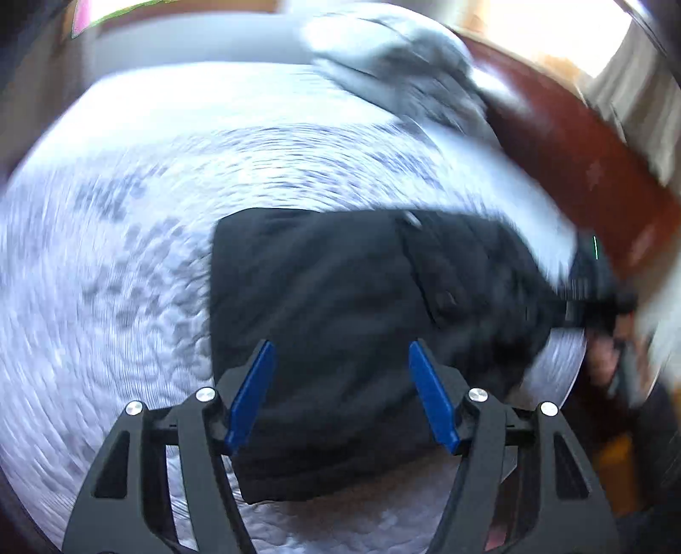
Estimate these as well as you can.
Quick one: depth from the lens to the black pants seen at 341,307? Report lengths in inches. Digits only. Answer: 7.4
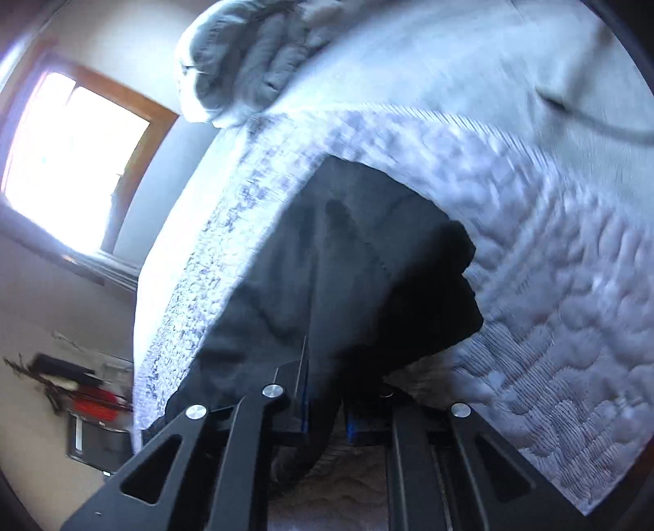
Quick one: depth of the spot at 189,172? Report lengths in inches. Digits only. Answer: 62.6
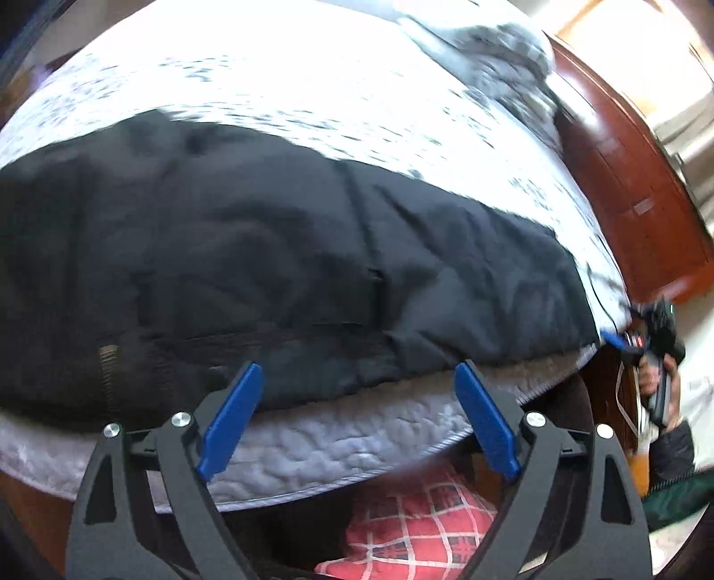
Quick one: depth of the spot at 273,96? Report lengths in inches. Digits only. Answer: 12.0
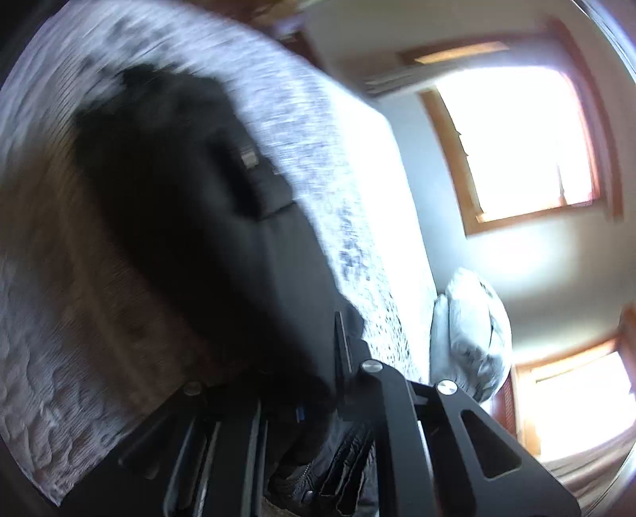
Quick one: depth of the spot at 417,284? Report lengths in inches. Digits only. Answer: 42.6
